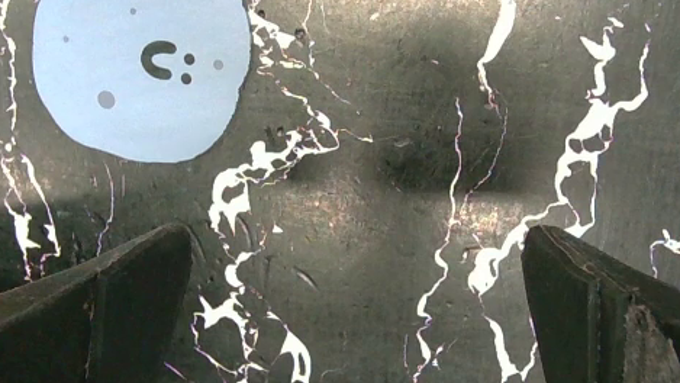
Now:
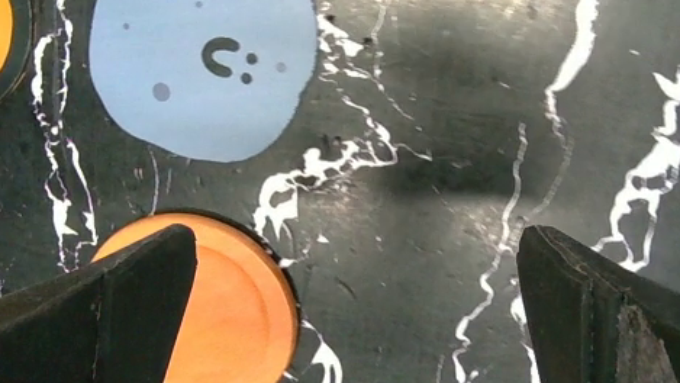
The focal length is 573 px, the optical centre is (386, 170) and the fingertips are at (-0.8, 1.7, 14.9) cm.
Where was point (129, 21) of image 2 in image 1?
[68, 33]
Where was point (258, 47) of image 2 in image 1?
[195, 47]
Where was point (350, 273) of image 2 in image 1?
[307, 261]
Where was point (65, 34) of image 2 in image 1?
[9, 52]
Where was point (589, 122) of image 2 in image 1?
[521, 90]
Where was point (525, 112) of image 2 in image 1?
[459, 86]
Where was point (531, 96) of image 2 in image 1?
[463, 70]
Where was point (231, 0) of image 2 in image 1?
[163, 4]
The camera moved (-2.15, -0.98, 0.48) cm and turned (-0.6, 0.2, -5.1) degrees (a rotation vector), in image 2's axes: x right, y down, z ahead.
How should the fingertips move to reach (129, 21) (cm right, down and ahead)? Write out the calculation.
Same point in image 1: (68, 33)
Lens distortion: small
Corrected for the turn = (68, 33) rotated by (0.6, -0.2, 5.1) degrees = (78, -2)
Shift in x = 78 − 129 = -51 px
Pixels from centre = 78 − 386 = -308 px
Depth = (focal length × move right − pixels from centre × move ahead) ÷ shift = (573 × (-2.15) − (-308) × 0.48) ÷ (-51) = (-1231.95 − (-147.84)) ÷ (-51) = -1084.11 ÷ (-51) = 21.3 cm
Right of the camera = (x − centre x) × depth ÷ focal length = (129 − 386) × 21.3 ÷ 573 = -9.6 cm
Down from the camera = (y − centre y) × depth ÷ focal length = (21 − 170) × 21.3 ÷ 573 = -5.5 cm
Offset = (right, down, depth) − fingertips = (-9.6, -5.5, 21.3) − (-0.8, 1.7, 14.9) = (-8.8, -7.2, 6.4) cm
Would the fingertips close on that exact spot? no
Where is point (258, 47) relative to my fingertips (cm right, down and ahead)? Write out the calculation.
Same point in image 1: (195, 47)
Lens distortion: small
Corrected for the turn = (195, 47) rotated by (0.6, -0.2, 5.1) degrees = (204, 24)
Shift in x = 204 − 258 = -54 px
Pixels from centre = 204 − 386 = -182 px
Depth = (focal length × move right − pixels from centre × move ahead) ÷ shift = (573 × (-2.15) − (-182) × 0.48) ÷ (-54) = (-1231.95 − (-87.36)) ÷ (-54) = -1144.59 ÷ (-54) = 21.2 cm
Right of the camera = (x − centre x) × depth ÷ focal length = (258 − 386) × 21.2 ÷ 573 = -4.7 cm
Down from the camera = (y − centre y) × depth ÷ focal length = (47 − 170) × 21.2 ÷ 573 = -4.6 cm
Offset = (right, down, depth) − fingertips = (-4.7, -4.6, 21.2) − (-0.8, 1.7, 14.9) = (-3.9, -6.3, 6.3) cm
Would the fingertips close on that exact spot? no
